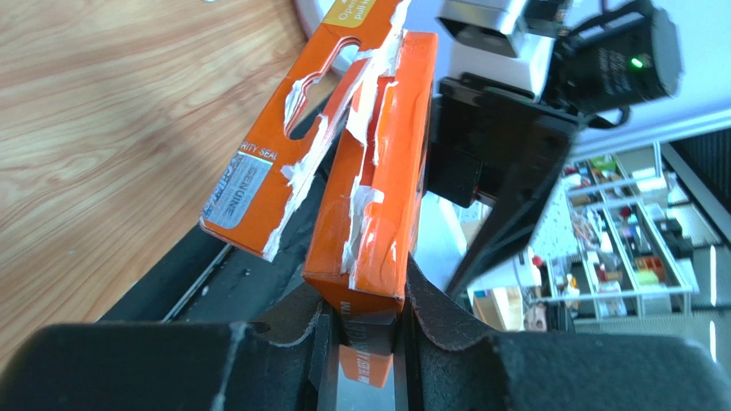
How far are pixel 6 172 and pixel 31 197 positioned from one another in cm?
1.6

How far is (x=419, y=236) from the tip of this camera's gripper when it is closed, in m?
0.549

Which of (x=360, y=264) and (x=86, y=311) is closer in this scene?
(x=360, y=264)

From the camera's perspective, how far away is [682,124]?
1.973 ft

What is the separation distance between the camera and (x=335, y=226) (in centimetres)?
9.1

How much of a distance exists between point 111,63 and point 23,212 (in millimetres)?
115

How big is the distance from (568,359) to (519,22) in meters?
0.189

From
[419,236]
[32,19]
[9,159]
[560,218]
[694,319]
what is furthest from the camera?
[694,319]

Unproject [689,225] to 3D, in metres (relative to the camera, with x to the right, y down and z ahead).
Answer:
(3.247, 0.170, 3.739)

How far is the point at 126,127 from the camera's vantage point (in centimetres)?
24.8

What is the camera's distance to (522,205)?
0.214m

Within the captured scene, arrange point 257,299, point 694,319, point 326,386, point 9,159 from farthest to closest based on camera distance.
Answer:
1. point 694,319
2. point 257,299
3. point 9,159
4. point 326,386

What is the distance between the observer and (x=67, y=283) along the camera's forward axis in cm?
20.1

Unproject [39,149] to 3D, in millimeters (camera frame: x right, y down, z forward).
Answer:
(-183, -33, 202)

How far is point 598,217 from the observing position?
424.2 centimetres

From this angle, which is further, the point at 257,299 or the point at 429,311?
the point at 257,299

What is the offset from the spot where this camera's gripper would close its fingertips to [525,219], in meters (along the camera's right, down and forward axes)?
(0.097, -0.012, 0.081)

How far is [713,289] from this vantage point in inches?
133.27

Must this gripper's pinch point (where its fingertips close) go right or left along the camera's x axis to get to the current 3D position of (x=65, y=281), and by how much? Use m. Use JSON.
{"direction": "left", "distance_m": 0.166}

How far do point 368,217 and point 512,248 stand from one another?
18.4 cm

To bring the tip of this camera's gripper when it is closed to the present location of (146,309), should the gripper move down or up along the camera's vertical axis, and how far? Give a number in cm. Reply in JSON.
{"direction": "down", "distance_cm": 4.8}

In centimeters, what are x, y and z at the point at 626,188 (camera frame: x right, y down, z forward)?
(293.1, -23.4, 420.5)

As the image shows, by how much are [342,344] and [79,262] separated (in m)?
0.181

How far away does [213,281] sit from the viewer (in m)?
0.282

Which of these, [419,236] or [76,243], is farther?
[419,236]

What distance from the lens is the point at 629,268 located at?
3.715 meters

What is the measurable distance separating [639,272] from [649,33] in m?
4.353
